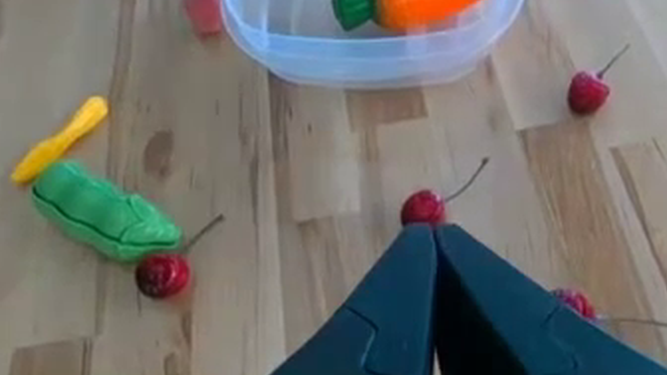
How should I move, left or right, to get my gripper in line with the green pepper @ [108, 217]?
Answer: left
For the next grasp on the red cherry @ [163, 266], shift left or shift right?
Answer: left
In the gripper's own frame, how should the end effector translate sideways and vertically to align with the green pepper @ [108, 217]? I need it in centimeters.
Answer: left 14.0 centimeters, then down 8.9 centimeters
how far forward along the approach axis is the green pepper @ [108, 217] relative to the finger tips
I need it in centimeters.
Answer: 18.7 centimeters
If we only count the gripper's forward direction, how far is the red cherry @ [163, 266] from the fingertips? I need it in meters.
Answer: 0.177 meters
